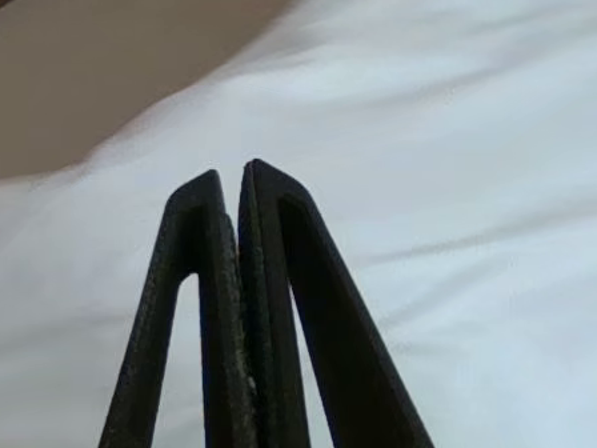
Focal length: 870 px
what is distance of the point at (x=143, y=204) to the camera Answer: 52 cm.
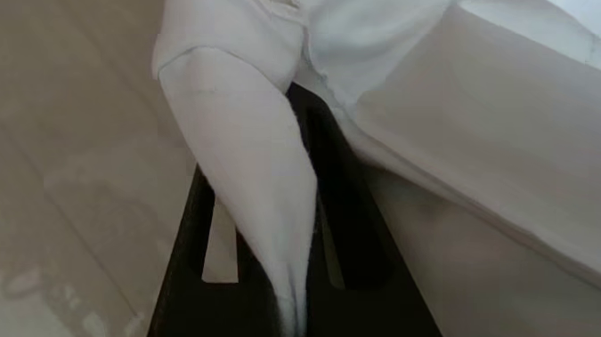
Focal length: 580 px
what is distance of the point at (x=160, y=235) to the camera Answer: 81 cm.
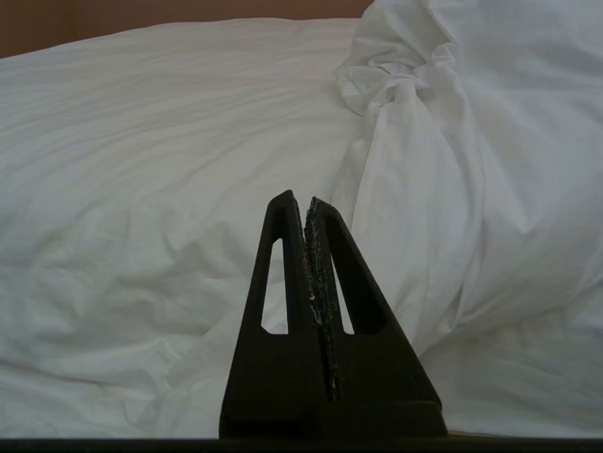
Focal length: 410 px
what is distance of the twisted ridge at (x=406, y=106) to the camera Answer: 40 cm.
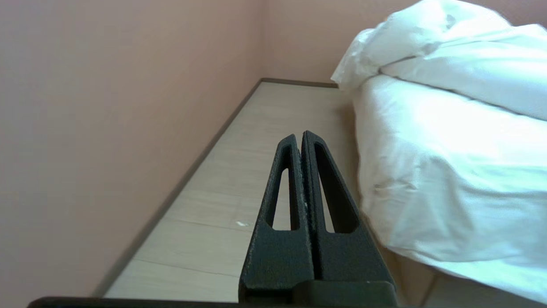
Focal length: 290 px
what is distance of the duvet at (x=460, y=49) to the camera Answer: 70 cm.
